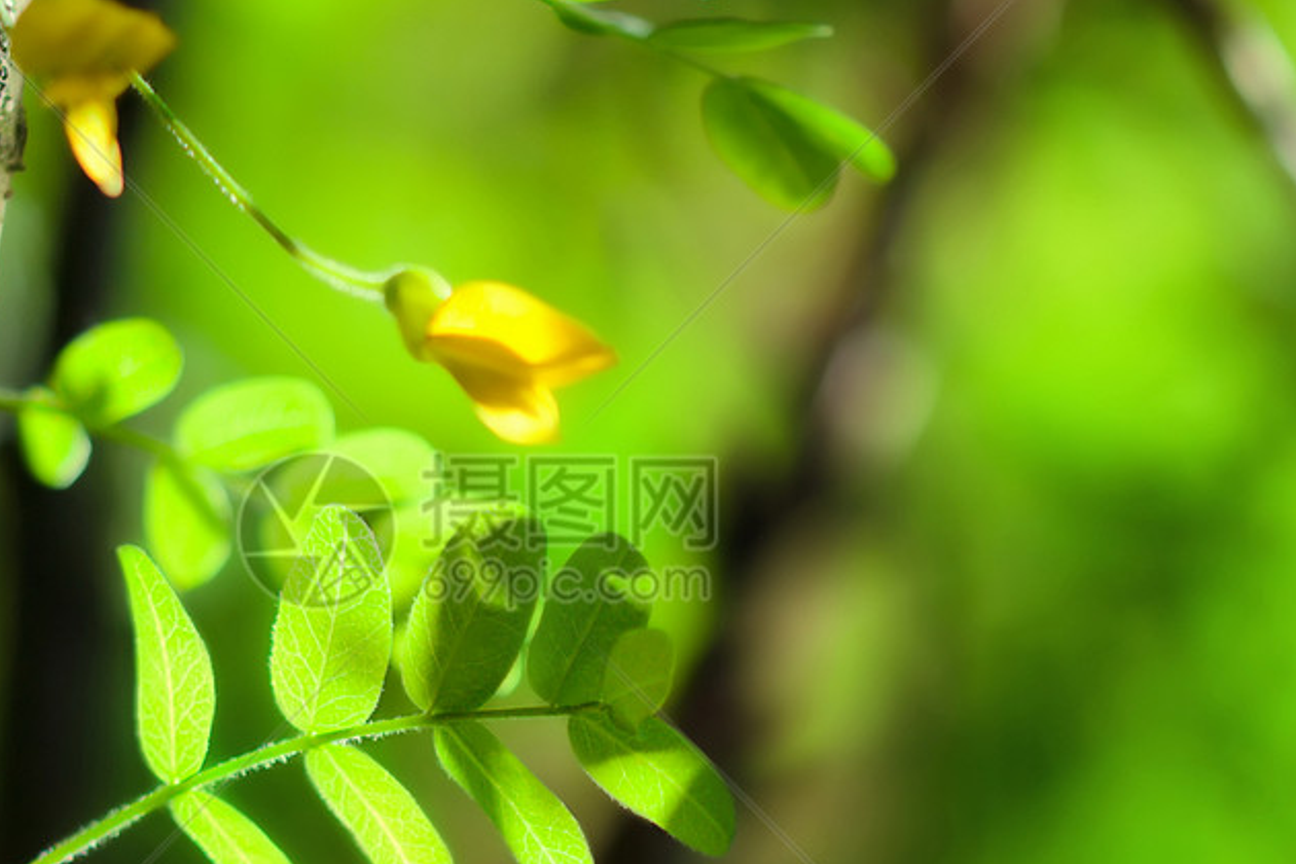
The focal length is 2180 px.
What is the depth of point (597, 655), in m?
0.184
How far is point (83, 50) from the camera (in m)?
0.167
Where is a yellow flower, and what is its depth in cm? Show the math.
Pixel: (498, 348)
Endpoints: (389, 284), (574, 383)
Span in the image = √((574 - 389)² + (383 - 284)²) = 210 px
Real span ≈ 1.8 cm
Distance from the camera = focal length · real span / span in the image = 2180 · 1.8 / 210 = 18.7 cm
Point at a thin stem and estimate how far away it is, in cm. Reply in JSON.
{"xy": [182, 790], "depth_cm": 18.8}
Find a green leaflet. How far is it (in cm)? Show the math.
Pixel: (334, 626)
Endpoints: (319, 731), (344, 507)
Span in the image = √((344 - 319)² + (731 - 507)²) = 225 px
Real span ≈ 1.9 cm
Distance from the camera = focal length · real span / span in the image = 2180 · 1.9 / 225 = 18.4 cm
